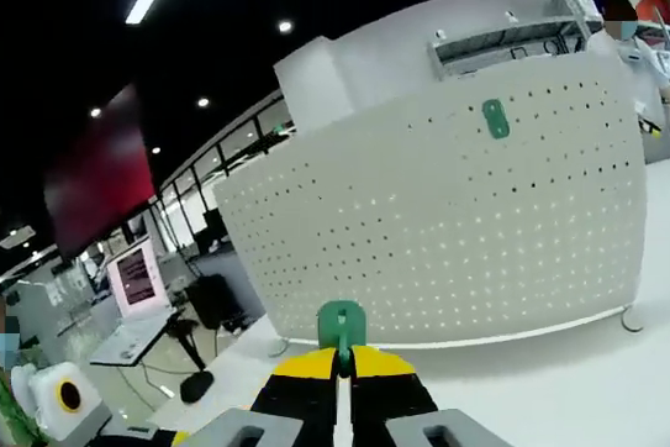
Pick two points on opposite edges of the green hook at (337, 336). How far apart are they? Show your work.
Real span ≈ 2.5 cm
Edge pixels: (318, 336), (367, 336)
Span in pixels = 367 − 318 = 49 px
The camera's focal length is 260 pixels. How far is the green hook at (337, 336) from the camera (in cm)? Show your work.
Depth = focal length × real span / span in pixels = 260 × 2.5 / 49 = 13.3 cm
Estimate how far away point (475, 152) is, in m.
0.264
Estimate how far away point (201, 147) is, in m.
4.314
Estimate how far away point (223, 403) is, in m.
0.377
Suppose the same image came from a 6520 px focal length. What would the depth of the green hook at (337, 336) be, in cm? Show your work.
Depth = focal length × real span / span in pixels = 6520 × 2.5 / 49 = 332.7 cm
